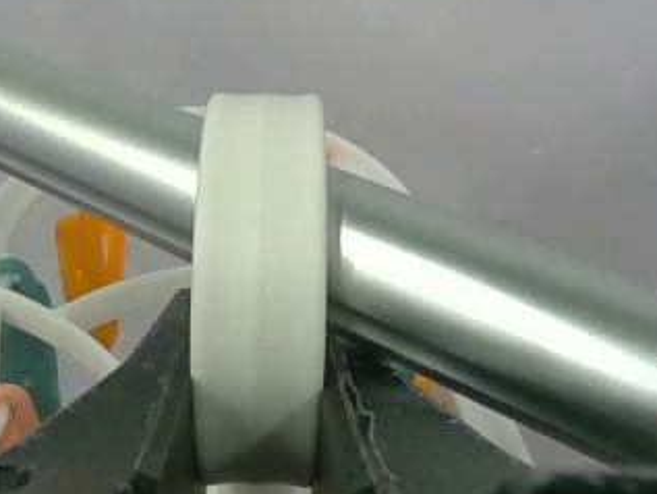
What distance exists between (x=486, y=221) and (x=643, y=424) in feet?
1.12

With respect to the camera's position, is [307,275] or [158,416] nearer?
[158,416]

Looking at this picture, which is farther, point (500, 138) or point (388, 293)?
point (500, 138)

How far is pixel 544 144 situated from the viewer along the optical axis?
40.8 cm

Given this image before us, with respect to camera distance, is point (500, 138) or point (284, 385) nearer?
point (284, 385)

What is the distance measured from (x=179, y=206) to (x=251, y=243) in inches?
0.84

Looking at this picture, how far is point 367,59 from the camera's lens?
0.41 m

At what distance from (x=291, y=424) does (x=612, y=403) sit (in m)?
0.04

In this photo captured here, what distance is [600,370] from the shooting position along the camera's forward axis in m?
0.11

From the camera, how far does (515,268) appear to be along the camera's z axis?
114 millimetres

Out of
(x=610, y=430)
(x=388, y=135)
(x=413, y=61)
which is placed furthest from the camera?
(x=388, y=135)

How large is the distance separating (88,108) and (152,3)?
304 millimetres

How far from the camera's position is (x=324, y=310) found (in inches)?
4.44

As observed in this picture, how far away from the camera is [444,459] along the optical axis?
8.1 centimetres

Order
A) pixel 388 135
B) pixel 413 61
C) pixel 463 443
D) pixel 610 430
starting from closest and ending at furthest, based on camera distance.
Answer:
1. pixel 463 443
2. pixel 610 430
3. pixel 413 61
4. pixel 388 135

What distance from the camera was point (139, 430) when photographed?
0.09 meters

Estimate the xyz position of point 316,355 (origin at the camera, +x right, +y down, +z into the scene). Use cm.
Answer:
(-0.2, 1.4, 11.3)

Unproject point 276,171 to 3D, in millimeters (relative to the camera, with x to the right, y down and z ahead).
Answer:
(-7, -10, 119)

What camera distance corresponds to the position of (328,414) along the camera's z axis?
100 millimetres

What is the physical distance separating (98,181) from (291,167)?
0.04m

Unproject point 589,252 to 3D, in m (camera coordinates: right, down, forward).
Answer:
(0.123, 0.002, 0.435)

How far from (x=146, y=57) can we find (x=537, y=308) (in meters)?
0.37

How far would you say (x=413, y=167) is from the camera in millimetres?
436
